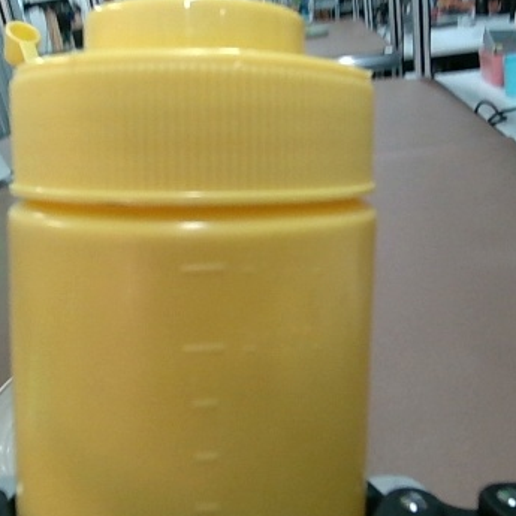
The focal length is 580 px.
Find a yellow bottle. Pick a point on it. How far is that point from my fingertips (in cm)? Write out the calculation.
Where the fingertips would meet: at (222, 440), depth ≈ 16.4 cm
Yellow bottle: at (190, 289), depth ≈ 7.6 cm
Ahead = object depth - fingertip depth = 7.6 - 16.4 = -8.8 cm
Right of the fingertips ≈ 0.2 cm
Down from the fingertips ≈ -5.2 cm
Straight-line distance = √(ahead² + right² + down²) = √((-8.8)² + 0.2² + (-5.2)²) = 10.2 cm
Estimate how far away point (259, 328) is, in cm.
7.8
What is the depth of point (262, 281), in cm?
7.8
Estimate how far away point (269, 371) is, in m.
0.08
